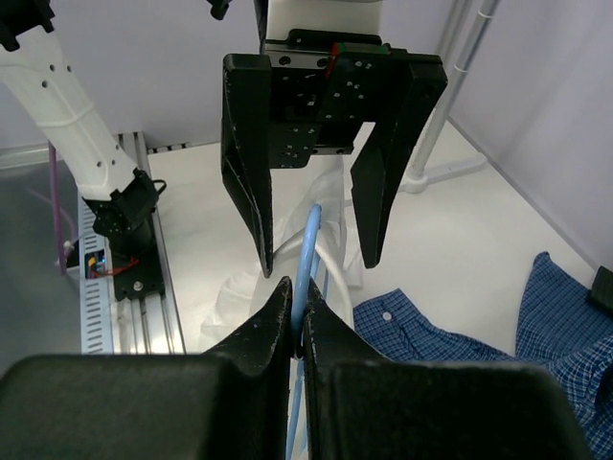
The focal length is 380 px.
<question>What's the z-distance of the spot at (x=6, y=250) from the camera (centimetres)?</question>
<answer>58.6 centimetres</answer>
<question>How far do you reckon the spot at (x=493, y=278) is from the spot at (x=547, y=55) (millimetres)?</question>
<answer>429 millimetres</answer>
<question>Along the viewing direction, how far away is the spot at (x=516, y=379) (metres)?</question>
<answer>0.033 metres</answer>
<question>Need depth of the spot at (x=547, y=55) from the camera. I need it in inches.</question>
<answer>27.0 inches</answer>
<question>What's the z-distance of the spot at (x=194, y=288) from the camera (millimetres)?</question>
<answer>575 millimetres</answer>
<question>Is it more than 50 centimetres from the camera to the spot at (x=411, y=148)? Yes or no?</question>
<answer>No</answer>
